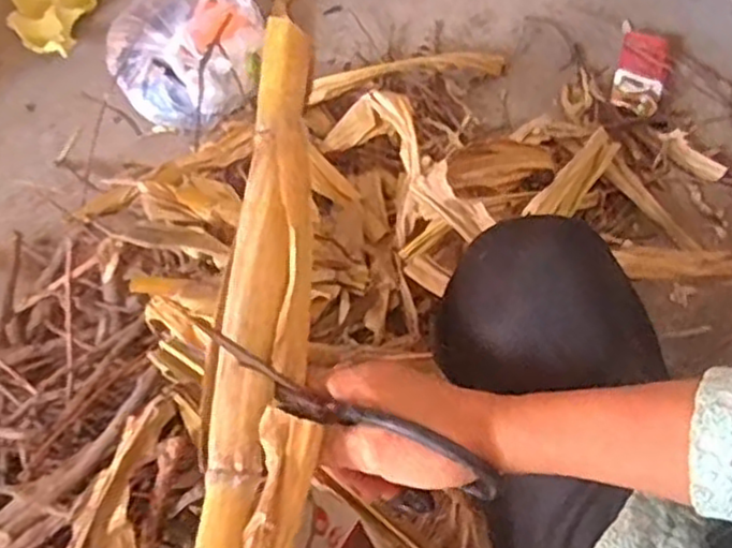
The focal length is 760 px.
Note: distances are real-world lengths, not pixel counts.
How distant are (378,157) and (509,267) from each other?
1.768 feet

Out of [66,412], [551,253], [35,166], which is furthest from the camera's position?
[35,166]

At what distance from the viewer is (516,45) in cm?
101.6

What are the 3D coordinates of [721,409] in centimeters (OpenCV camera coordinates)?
(16.5, 6.2, 33.1)

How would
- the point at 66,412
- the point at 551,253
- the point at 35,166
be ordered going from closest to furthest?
the point at 551,253 → the point at 66,412 → the point at 35,166

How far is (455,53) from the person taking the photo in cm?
100.0

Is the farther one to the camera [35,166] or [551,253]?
[35,166]

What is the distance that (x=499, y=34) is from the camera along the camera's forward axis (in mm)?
1030

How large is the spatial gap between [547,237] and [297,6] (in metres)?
0.749

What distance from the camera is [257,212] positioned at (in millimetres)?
441

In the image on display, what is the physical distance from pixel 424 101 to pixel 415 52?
8.6 centimetres

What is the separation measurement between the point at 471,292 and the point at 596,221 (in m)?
0.493

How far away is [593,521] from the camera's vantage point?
398 mm

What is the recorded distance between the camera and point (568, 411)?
14.40 inches

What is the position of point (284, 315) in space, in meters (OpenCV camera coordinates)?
(-0.040, 0.022, 0.421)

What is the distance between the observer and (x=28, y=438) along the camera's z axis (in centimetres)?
74.4

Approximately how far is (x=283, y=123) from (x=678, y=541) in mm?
326

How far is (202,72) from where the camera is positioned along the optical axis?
3.243ft

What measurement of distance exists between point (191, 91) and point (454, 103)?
1.064 feet

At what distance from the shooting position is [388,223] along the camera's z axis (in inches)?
33.01

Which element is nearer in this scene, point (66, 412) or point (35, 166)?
point (66, 412)

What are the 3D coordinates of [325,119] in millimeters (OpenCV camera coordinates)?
(-45, -199, 1001)
